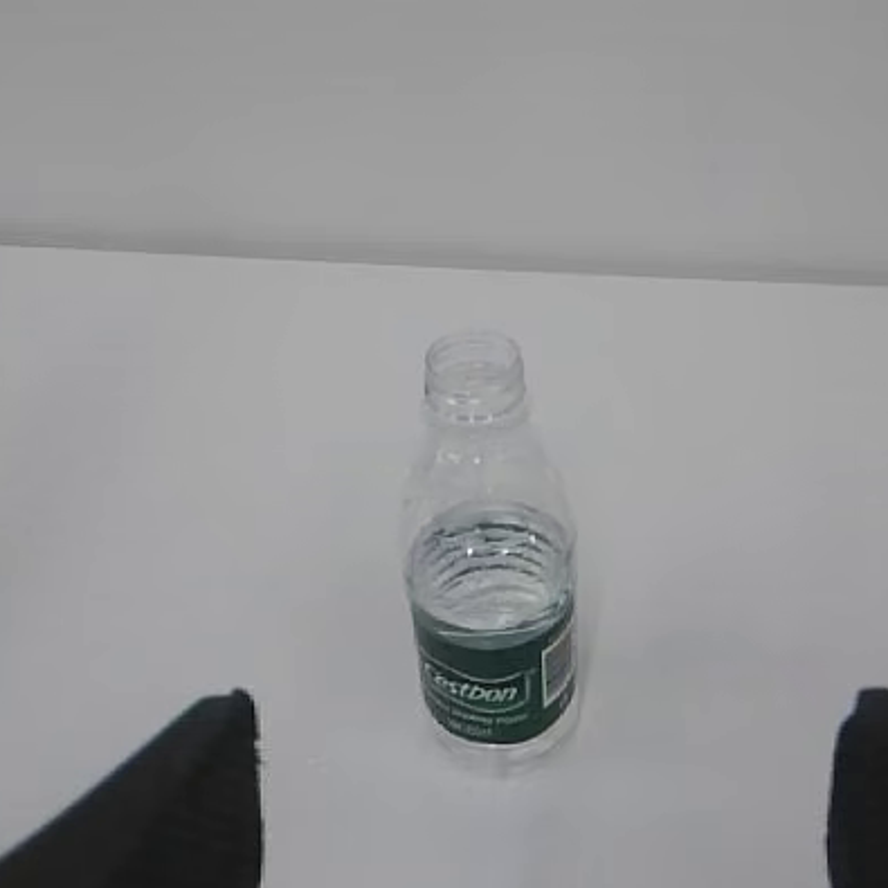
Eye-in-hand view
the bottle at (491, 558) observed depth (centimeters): 35
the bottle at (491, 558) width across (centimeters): 6
